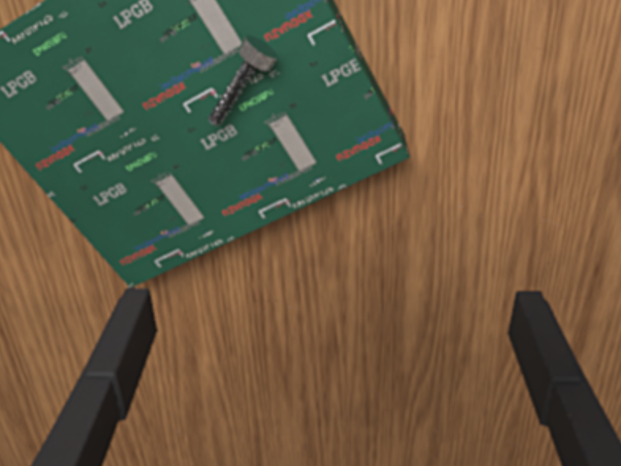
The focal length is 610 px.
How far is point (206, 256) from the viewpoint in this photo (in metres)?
0.321

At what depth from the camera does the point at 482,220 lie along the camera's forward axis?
30.3 cm

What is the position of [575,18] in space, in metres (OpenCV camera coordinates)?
(0.110, -0.089, 0.247)

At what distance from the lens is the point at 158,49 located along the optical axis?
23.5 cm

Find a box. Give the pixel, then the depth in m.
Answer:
[157, 79], 0.241 m

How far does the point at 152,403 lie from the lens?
0.385 meters

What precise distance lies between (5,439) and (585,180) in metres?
0.387

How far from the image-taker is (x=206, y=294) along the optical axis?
336mm

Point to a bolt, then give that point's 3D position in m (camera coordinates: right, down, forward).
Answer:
[244, 75], at (-0.025, -0.060, 0.229)

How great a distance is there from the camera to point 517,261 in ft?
1.039

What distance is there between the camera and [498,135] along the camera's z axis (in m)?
0.278

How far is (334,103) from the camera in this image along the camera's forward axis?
0.245 meters

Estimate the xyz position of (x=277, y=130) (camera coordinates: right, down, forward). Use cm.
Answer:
(-1.4, -4.3, 25.2)
